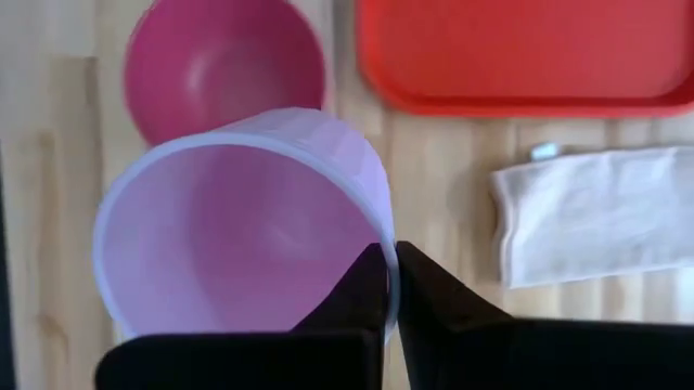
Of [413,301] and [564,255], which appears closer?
[413,301]

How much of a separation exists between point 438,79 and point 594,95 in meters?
0.156

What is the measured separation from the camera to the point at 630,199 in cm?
34.6

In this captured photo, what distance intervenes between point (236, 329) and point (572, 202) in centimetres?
33.6

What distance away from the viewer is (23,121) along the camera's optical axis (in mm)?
332

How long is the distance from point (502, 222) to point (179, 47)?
0.324m

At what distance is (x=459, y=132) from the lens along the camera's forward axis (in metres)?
0.345

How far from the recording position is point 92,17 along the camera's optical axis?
329 mm

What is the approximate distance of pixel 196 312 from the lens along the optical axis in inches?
4.87

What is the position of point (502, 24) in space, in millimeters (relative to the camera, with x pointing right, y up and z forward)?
(142, 165, 338)

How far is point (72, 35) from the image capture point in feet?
1.080

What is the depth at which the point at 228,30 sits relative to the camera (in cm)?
30.3

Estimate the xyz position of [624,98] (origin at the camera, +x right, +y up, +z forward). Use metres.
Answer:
(0.266, 0.096, 0.345)

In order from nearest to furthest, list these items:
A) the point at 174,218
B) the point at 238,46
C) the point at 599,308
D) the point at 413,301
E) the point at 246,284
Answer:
1. the point at 413,301
2. the point at 174,218
3. the point at 246,284
4. the point at 238,46
5. the point at 599,308

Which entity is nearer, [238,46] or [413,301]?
[413,301]

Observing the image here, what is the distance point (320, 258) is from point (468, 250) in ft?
0.803

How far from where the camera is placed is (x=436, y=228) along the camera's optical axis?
35.1 cm

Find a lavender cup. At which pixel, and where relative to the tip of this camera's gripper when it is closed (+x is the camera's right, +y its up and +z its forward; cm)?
(233, 232), offset (-5.8, 0.4, 3.0)
